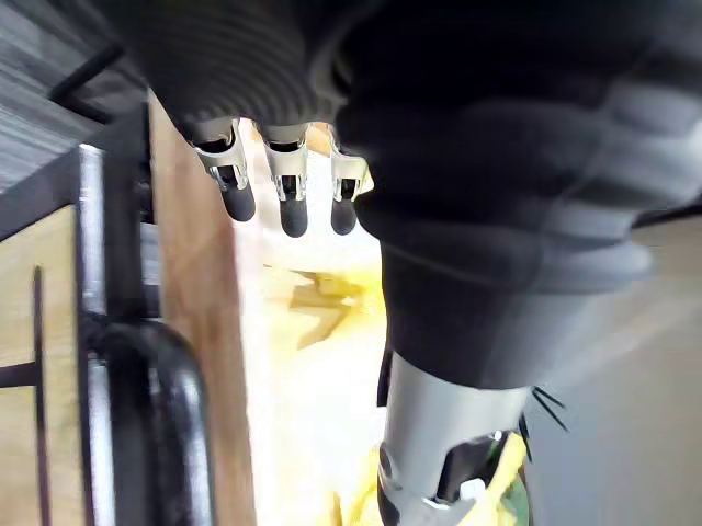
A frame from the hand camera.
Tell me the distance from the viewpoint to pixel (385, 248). roughly 2.6 in
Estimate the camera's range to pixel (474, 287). roughly 2.2 in
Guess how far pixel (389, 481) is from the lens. roughly 3.5 in
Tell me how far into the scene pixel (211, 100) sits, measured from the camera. roughly 3.1 in
